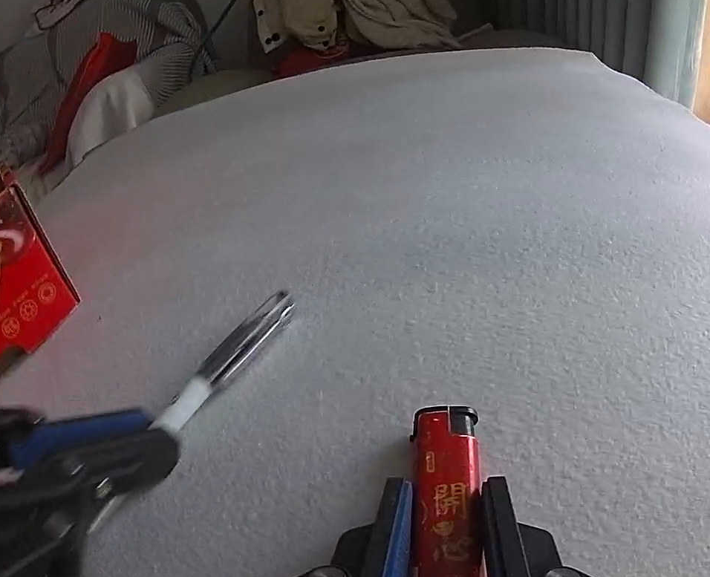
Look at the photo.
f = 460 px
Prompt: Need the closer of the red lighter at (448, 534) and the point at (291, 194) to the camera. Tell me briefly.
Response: The nearer one is the red lighter at (448, 534).

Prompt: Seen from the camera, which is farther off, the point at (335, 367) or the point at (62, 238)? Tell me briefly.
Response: The point at (62, 238) lies farther out.

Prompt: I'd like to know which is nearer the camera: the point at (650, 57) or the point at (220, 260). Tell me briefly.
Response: The point at (220, 260) is closer.

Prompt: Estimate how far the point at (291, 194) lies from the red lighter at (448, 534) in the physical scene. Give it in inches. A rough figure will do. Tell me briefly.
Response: Roughly 10 in in a straight line.

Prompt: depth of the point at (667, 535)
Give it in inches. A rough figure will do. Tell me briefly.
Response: Its depth is about 4 in.

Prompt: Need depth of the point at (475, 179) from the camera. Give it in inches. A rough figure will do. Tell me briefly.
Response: 11 in from the camera.

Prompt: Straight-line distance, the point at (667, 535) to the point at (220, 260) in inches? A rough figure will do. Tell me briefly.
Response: Around 10 in, point to point.

